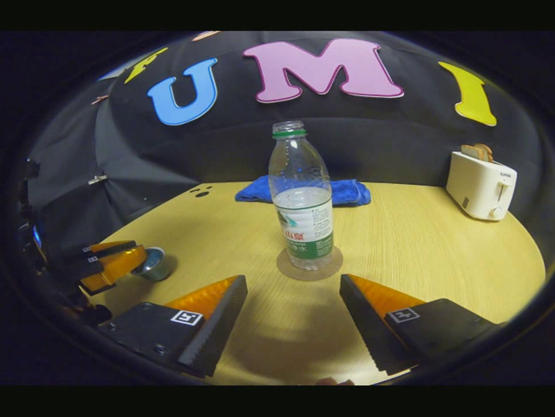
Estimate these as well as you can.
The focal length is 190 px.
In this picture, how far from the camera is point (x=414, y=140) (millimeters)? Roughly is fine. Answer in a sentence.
I'd say 370 millimeters.
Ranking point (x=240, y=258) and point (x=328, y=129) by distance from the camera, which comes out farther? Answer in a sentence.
Point (x=328, y=129) is further away.
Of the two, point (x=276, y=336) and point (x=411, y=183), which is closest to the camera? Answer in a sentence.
I'd say point (x=276, y=336).
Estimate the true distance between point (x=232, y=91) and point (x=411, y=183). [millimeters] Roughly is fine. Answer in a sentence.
It comes to 636 millimeters.
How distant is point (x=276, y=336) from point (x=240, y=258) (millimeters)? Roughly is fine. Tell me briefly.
Around 157 millimeters.
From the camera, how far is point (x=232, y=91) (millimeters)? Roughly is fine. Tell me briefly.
About 419 millimeters from the camera.
